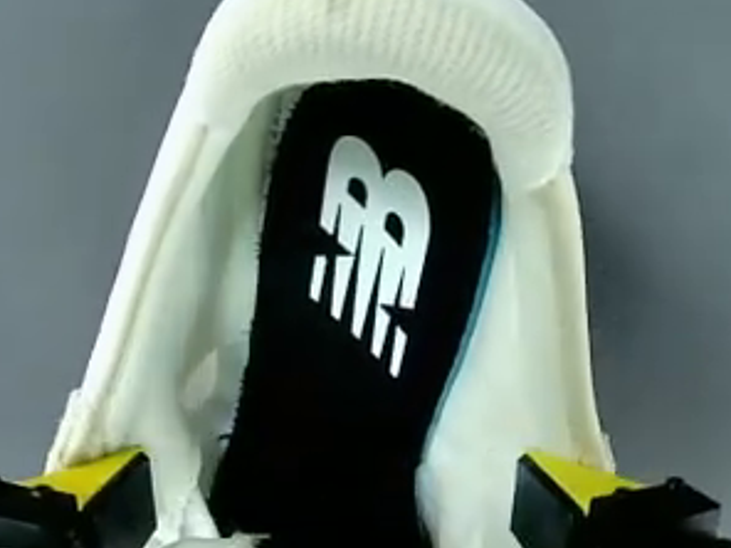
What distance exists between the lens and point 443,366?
12.8cm

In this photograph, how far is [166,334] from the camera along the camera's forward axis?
0.101 metres

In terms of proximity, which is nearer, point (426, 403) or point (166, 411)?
point (166, 411)

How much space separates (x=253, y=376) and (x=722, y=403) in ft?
0.713

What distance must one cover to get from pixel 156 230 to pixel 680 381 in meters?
0.215

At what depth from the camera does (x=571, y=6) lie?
0.153 m

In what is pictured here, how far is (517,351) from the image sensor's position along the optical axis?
10.5 cm

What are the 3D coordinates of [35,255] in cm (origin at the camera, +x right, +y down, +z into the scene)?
(-11.9, -0.7, 16.0)

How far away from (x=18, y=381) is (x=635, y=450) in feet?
0.877

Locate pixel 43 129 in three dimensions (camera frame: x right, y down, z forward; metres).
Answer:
(-0.111, -0.050, 0.149)

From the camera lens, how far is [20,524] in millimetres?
58

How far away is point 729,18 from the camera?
0.512 feet

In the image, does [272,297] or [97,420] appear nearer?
[97,420]

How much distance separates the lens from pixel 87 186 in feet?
0.512

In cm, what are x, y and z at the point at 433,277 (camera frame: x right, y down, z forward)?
(1.6, 0.1, 12.2)

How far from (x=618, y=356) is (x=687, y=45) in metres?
0.127

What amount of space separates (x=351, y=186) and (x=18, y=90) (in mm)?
128

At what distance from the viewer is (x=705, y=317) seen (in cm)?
18.9

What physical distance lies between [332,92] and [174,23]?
0.232 feet

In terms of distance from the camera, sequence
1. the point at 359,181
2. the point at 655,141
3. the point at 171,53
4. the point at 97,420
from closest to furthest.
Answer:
1. the point at 97,420
2. the point at 359,181
3. the point at 171,53
4. the point at 655,141

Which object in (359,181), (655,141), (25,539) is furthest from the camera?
(655,141)

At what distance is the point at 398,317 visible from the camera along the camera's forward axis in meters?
0.129

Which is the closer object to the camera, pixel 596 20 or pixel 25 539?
pixel 25 539
